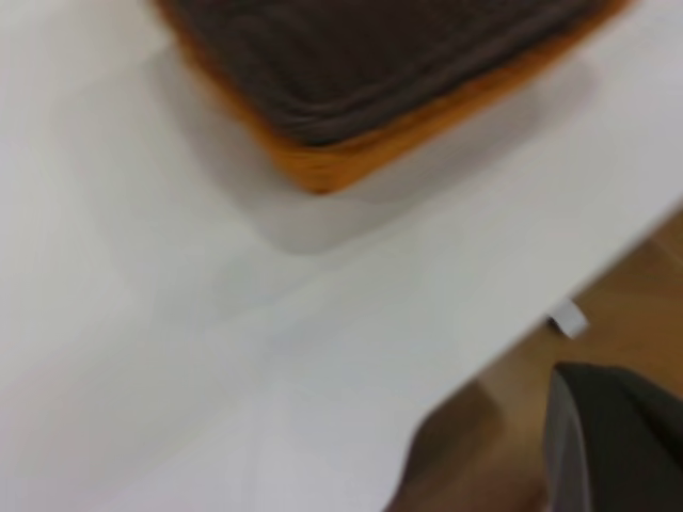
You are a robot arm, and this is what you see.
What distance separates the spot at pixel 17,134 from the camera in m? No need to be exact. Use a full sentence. Looking through the camera, the spot at pixel 17,134 is about 0.42 m away.
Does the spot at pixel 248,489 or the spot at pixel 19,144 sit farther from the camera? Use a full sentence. Of the spot at pixel 248,489 and the spot at pixel 19,144, the more remote from the camera is the spot at pixel 19,144.
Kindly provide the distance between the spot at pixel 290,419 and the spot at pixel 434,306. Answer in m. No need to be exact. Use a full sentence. The distance separating the spot at pixel 290,419 and the spot at pixel 434,306 is roughly 0.11 m.
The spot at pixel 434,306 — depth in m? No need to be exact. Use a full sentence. Along the camera's viewing axis, the spot at pixel 434,306 is 0.40 m out.
